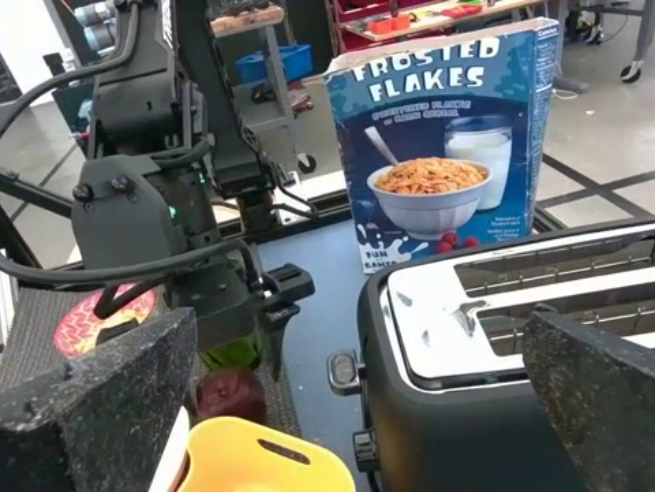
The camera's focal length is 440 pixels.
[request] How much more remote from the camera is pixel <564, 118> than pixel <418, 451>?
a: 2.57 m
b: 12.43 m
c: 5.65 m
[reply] a
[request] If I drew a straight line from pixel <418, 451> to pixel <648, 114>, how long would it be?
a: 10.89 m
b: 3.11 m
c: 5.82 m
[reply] b
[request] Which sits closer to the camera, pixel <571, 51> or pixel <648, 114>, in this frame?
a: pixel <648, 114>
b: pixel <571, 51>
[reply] a
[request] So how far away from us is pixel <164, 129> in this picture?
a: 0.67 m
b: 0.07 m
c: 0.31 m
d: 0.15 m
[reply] c
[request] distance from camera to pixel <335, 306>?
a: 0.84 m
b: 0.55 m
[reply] b
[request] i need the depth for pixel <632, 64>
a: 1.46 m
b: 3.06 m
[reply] b
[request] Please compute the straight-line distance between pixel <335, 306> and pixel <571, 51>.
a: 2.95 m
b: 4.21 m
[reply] b
